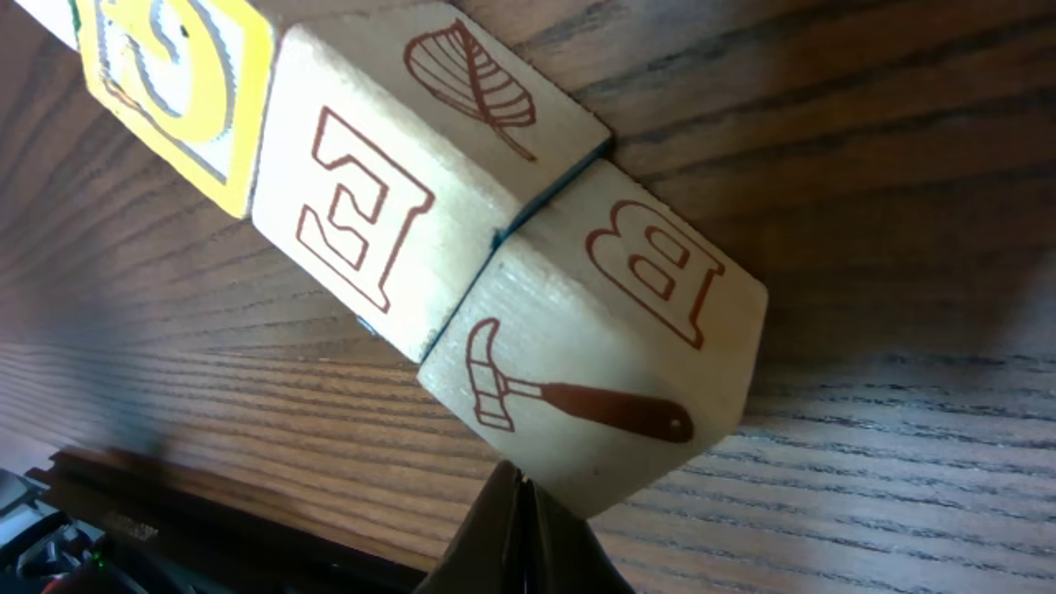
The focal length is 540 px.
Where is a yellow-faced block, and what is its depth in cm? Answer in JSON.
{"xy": [167, 83], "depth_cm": 6.3}
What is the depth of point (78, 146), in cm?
14.3
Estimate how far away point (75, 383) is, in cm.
25.1
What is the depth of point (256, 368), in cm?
15.8
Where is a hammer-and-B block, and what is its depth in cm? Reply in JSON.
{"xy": [611, 363], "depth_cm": 5.7}
